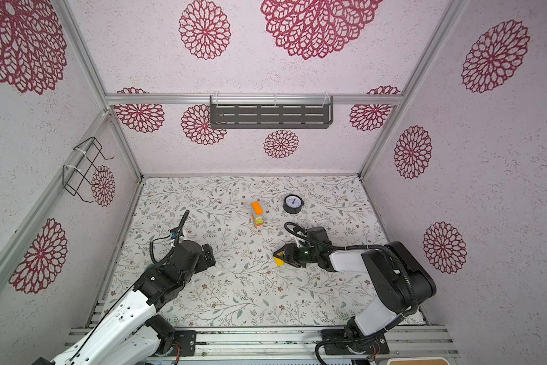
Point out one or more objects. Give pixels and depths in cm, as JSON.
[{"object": "black round pressure gauge", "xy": [293, 203], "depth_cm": 109.3}]
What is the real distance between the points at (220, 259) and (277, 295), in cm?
25.4
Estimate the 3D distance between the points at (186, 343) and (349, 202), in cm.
90.3
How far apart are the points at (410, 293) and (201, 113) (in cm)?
92.8
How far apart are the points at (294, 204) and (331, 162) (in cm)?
35.4
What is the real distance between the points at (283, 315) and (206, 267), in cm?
34.0
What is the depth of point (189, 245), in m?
0.60
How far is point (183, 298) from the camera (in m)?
0.85
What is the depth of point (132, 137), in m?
1.10
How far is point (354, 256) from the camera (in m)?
0.60
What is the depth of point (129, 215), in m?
1.12
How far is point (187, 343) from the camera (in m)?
0.75
